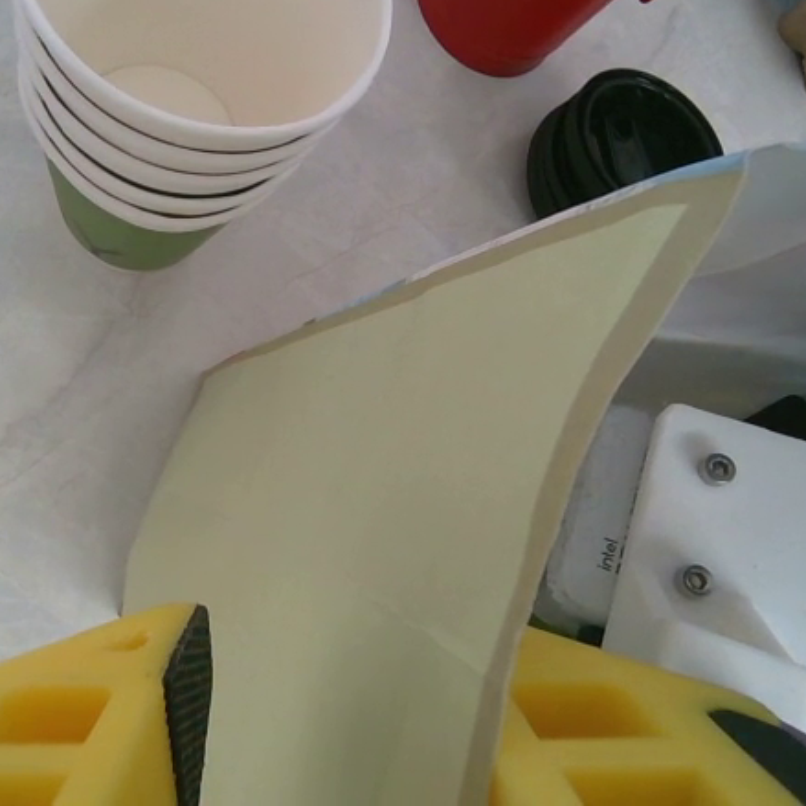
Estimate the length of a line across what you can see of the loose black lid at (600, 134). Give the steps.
Real size ≈ 8.7 cm
Edges: (528, 160), (691, 103)
Size in the image = √((691 − 528)² + (160 − 103)²) = 173 px
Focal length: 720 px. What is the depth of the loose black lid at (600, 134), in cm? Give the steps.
Depth = focal length × real size ÷ size in the image = 720 × 8.7 ÷ 173 = 36.2 cm
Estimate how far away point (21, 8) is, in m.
0.15
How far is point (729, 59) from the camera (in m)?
0.46
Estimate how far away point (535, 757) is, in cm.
5.6
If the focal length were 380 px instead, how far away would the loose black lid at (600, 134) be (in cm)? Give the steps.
Depth = focal length × real size ÷ size in the image = 380 × 8.7 ÷ 173 = 19.1 cm
